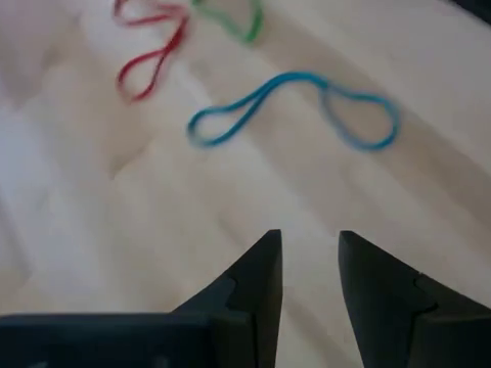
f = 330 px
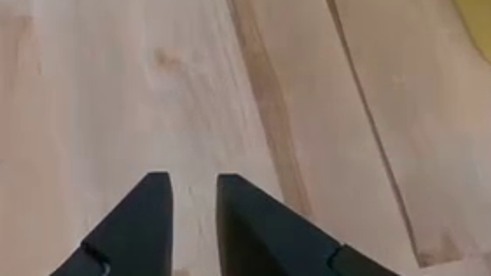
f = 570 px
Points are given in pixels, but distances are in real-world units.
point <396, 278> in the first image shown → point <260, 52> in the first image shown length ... 7 inches
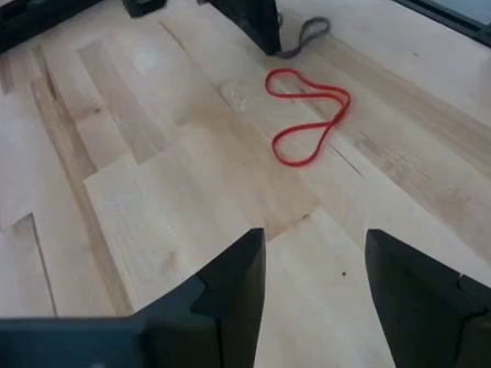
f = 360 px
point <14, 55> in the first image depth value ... 13 inches
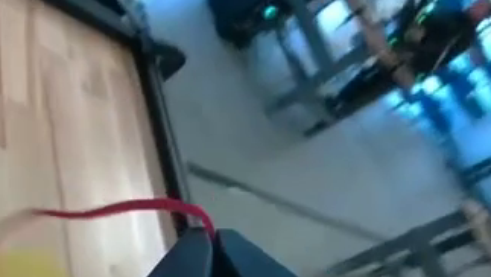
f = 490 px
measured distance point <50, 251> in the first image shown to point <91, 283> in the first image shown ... 2 inches
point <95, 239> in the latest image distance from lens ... 15 inches
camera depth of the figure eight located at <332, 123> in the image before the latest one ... 10 inches
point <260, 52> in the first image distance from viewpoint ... 9 inches
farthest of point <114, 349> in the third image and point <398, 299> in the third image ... Point <398, 299> in the third image
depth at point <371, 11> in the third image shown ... 13 inches
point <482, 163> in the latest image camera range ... 174 inches
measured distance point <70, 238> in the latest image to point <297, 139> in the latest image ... 135 inches
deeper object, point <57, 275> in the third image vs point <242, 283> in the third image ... Point <57, 275> in the third image
